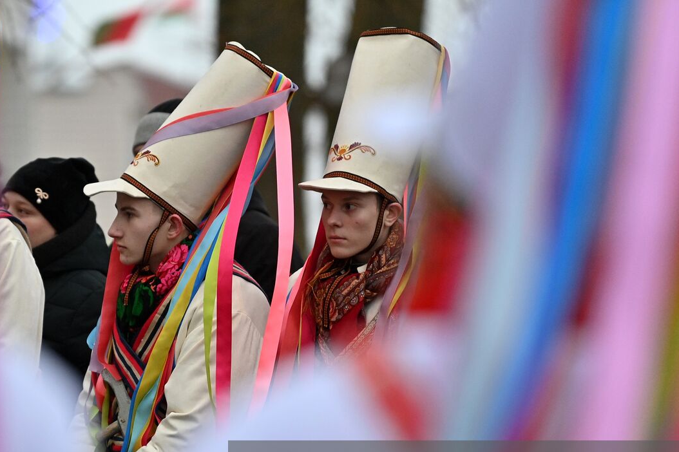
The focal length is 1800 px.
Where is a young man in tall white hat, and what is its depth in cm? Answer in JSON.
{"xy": [365, 198], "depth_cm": 383.5}
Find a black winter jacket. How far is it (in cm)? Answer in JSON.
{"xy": [72, 288], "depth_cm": 488.8}
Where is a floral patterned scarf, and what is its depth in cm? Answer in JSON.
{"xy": [349, 294], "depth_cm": 376.6}
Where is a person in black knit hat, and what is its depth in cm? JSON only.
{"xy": [62, 250], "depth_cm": 491.9}
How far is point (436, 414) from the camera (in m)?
2.260
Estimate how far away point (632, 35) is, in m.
2.241
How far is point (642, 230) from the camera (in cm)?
222.9
